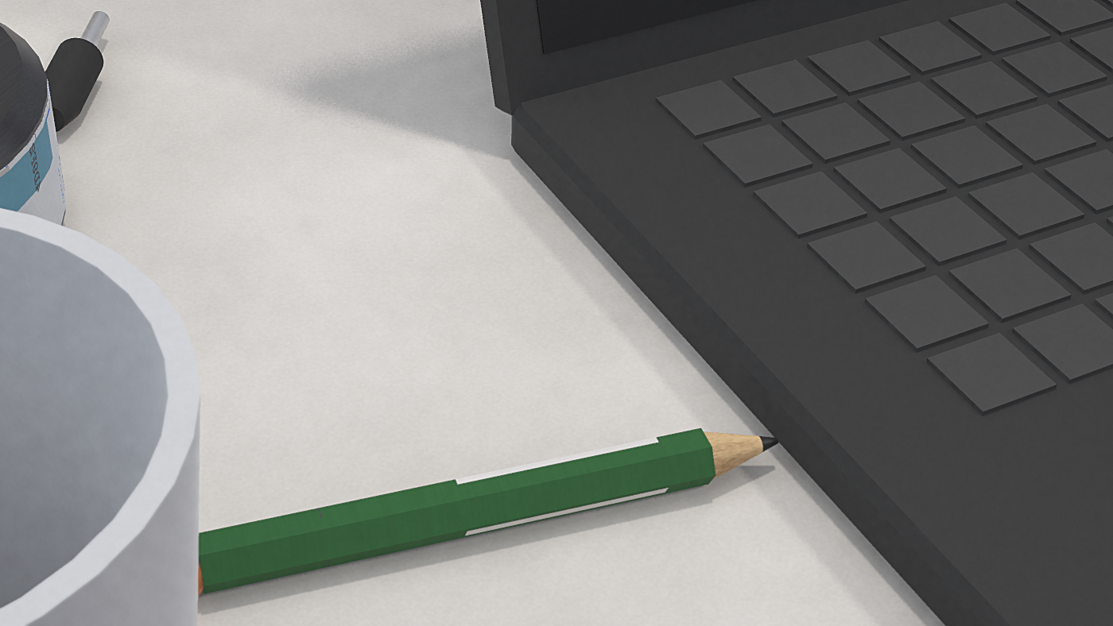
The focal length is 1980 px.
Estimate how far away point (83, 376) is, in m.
0.213
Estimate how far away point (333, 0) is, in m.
0.469
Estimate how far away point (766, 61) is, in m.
0.429
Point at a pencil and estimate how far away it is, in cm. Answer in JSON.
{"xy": [467, 507], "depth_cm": 32.4}
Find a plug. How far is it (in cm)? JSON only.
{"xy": [75, 71], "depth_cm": 42.4}
